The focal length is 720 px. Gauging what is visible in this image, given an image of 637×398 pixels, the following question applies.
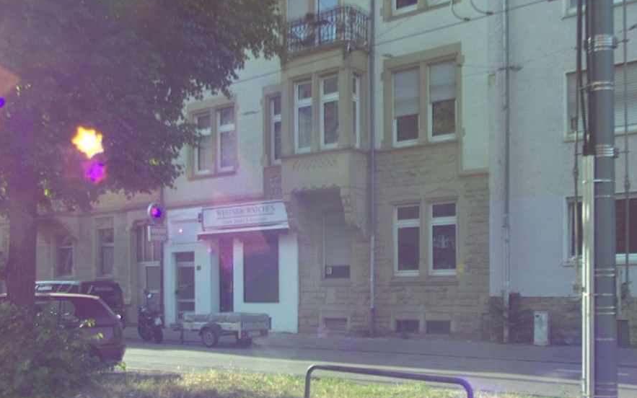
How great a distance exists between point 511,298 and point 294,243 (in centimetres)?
683

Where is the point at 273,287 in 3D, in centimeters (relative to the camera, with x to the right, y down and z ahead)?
(-139, 267, 2221)

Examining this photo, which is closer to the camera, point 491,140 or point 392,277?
point 491,140

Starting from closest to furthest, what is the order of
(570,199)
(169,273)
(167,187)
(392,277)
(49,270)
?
(167,187) < (570,199) < (392,277) < (169,273) < (49,270)

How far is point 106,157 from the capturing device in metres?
9.50

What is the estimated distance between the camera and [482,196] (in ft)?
61.6

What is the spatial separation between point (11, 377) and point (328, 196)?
45.5 ft

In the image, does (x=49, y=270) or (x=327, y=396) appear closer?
(x=327, y=396)

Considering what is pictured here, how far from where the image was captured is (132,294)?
26059 millimetres

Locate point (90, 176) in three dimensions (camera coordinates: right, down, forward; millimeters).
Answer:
(-3061, -300, 9554)

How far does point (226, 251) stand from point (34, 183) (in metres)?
15.1

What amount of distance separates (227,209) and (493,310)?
9400 millimetres

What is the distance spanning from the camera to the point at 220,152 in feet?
80.5

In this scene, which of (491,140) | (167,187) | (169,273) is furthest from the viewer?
(169,273)

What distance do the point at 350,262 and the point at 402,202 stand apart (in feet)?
7.68

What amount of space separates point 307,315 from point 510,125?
773 cm

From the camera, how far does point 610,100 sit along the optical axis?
316 inches

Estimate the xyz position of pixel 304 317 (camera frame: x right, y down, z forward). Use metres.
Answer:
(-0.44, 3.48, 21.47)

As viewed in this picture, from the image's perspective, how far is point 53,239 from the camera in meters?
29.1

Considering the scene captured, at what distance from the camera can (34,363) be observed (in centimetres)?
845

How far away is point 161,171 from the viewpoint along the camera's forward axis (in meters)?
10.1

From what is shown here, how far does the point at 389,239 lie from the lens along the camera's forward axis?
66.5 ft

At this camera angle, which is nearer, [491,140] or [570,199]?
[570,199]
